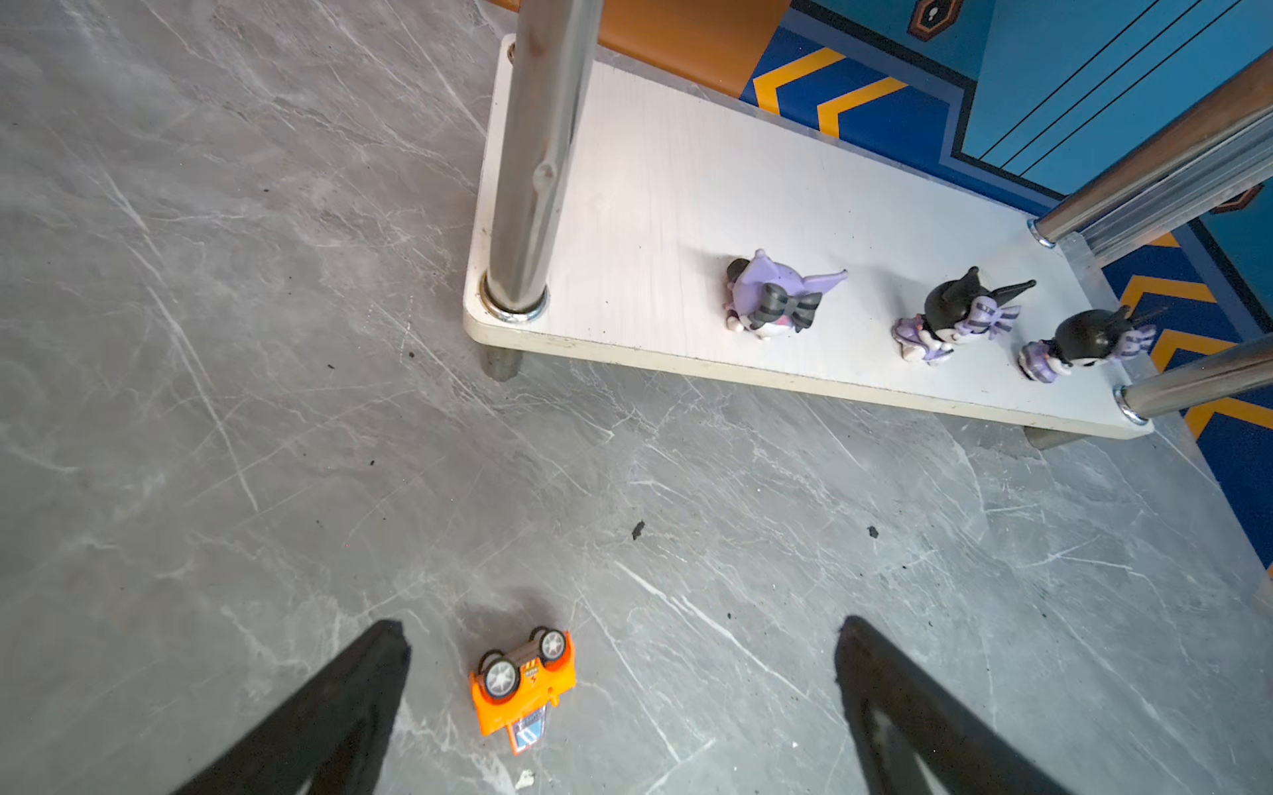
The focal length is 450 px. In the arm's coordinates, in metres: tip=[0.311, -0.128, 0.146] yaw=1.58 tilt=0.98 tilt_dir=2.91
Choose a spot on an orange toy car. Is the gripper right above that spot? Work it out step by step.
Orange toy car: pixel (524, 680)
Spot straight below the gripper: (524, 639)
Offset right in the picture ≈ -0.001 m
Offset up in the picture ≈ -0.013 m
Picture right, in the arm's axes = (cos(yaw), sin(yaw)) = (cos(1.58), sin(1.58)) = (-0.009, 1.000)
Picture up, in the arm's axes = (-sin(yaw), cos(yaw)) = (-1.000, -0.009)
Move = offset right × picture right + offset up × picture up = -0.001 × (-0.009, 1.000) + (-0.013) × (-1.000, -0.009) = (0.013, -0.001) m
Target = tip + move = (0.311, -0.128) + (0.013, -0.001) = (0.324, -0.129) m
Distance to move = √(0.013² + (-0.001)²) = 0.013 m
Lined up (within 0.02 m)? 0.013 < 0.02, so yes
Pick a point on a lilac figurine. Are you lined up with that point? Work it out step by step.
Lilac figurine: pixel (776, 299)
Spot straight below the gripper: (524, 639)
Offset right in the picture ≈ 0.085 m
Offset up in the picture ≈ 0.127 m
Picture right, in the arm's axes = (cos(yaw), sin(yaw)) = (cos(1.58), sin(1.58)) = (-0.009, 1.000)
Picture up, in the arm's axes = (-sin(yaw), cos(yaw)) = (-1.000, -0.009)
Move = offset right × picture right + offset up × picture up = 0.085 × (-0.009, 1.000) + 0.127 × (-1.000, -0.009) = (-0.128, 0.084) m
Target = tip + move = (0.311, -0.128) + (-0.128, 0.084) = (0.183, -0.044) m
Distance to move = √((-0.128)² + 0.084²) = 0.153 m
Lined up (within 0.02 m)? 0.153 ≥ 0.02, so no
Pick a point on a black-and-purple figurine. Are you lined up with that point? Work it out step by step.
Black-and-purple figurine: pixel (1098, 335)
Spot straight below the gripper: (524, 639)
Offset right in the picture ≈ 0.310 m
Offset up in the picture ≈ 0.149 m
Picture right, in the arm's axes = (cos(yaw), sin(yaw)) = (cos(1.58), sin(1.58)) = (-0.009, 1.000)
Picture up, in the arm's axes = (-sin(yaw), cos(yaw)) = (-1.000, -0.009)
Move = offset right × picture right + offset up × picture up = 0.310 × (-0.009, 1.000) + 0.149 × (-1.000, -0.009) = (-0.152, 0.309) m
Target = tip + move = (0.311, -0.128) + (-0.152, 0.309) = (0.159, 0.181) m
Distance to move = √((-0.152)² + 0.309²) = 0.344 m
Lined up (within 0.02 m)? 0.344 ≥ 0.02, so no
